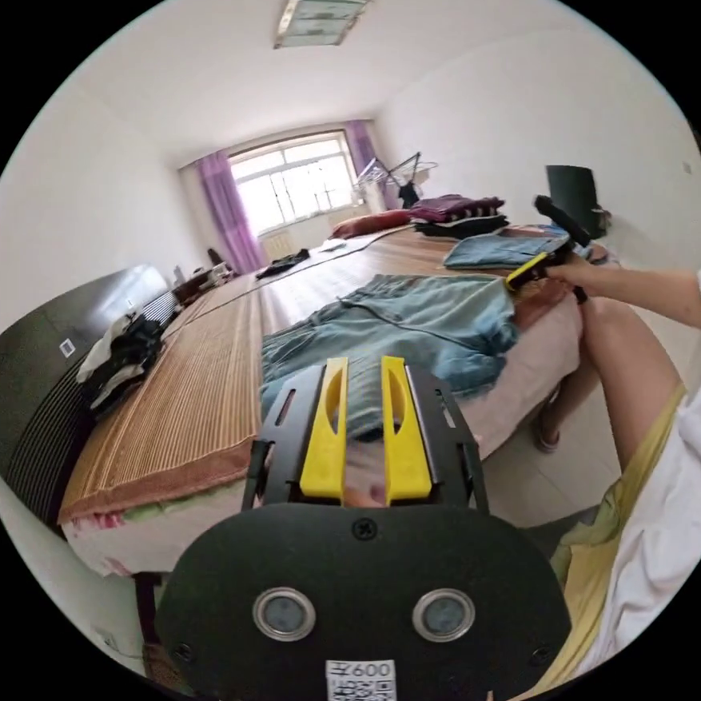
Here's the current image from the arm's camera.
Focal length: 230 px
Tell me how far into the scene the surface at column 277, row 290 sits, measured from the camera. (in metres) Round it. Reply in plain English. About 1.6 m from the camera.
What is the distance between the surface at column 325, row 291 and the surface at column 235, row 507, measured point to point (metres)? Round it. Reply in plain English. Straight line: 1.1 m.
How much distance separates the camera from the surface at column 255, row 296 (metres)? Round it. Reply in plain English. The camera is 1.7 m from the surface at column 255, row 296.
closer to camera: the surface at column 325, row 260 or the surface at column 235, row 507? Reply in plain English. The surface at column 235, row 507 is closer to the camera.
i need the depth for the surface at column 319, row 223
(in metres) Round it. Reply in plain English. 6.6 m.
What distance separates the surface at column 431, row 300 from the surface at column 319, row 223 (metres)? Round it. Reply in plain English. Roughly 7.2 m in a straight line.
